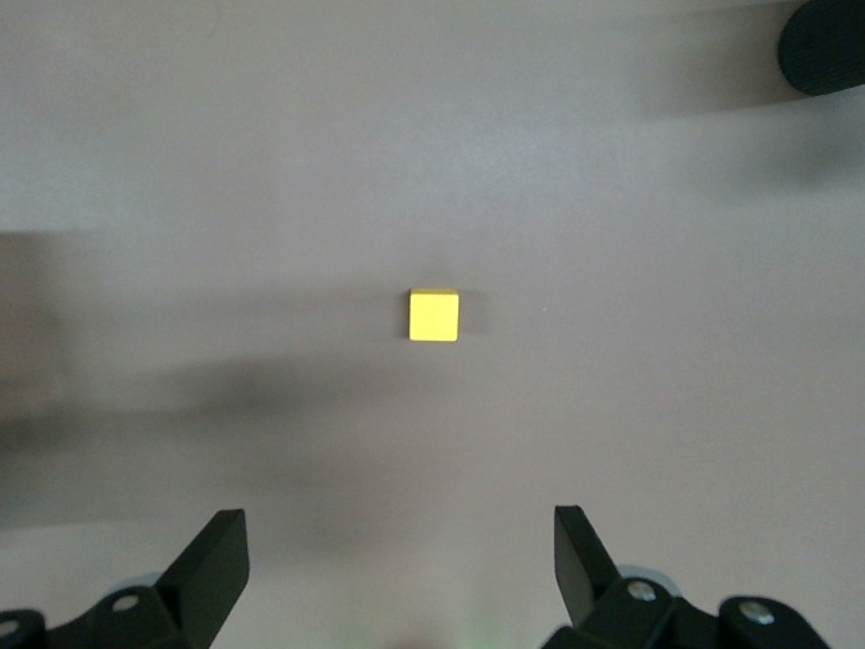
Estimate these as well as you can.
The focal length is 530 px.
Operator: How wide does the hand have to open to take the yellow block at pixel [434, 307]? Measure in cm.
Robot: 4.9 centimetres
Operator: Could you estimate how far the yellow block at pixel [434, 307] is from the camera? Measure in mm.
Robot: 542 millimetres
